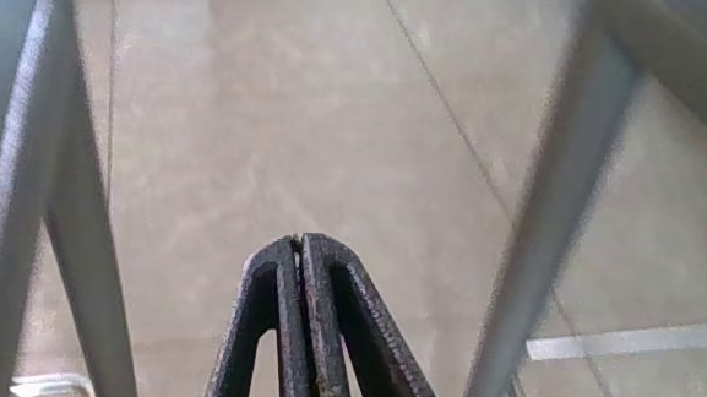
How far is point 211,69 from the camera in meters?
1.60

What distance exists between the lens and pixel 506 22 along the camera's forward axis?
183.3 centimetres

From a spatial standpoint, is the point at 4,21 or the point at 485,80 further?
the point at 485,80

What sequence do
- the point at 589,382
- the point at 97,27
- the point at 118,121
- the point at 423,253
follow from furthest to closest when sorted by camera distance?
the point at 97,27
the point at 118,121
the point at 423,253
the point at 589,382

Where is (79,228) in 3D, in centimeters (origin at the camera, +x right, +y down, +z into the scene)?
(-20.4, 2.2, 57.0)

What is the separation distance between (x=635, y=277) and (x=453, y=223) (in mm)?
267

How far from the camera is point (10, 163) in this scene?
0.31 meters

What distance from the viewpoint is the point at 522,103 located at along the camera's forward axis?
61.53 inches

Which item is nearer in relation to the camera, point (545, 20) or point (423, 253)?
point (423, 253)

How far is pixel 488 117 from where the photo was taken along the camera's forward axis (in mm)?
1517

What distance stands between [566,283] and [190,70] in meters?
0.84

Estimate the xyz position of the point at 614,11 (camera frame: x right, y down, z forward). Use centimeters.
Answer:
(16.6, -11.9, 55.8)

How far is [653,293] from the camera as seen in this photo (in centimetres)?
118.0

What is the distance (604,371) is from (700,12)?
65.8 centimetres

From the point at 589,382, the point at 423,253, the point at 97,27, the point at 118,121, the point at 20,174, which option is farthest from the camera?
the point at 97,27

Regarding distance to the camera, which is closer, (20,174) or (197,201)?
(20,174)

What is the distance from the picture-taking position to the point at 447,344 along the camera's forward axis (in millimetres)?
1059

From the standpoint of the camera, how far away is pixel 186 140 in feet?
4.56

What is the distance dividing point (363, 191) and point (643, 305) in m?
0.44

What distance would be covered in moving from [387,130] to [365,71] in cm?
20.8

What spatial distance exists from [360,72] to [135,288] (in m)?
0.72

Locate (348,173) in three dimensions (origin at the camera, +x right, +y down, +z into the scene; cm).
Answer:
(-1.2, -4.0, 135.0)

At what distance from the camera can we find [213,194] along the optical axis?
127.2cm
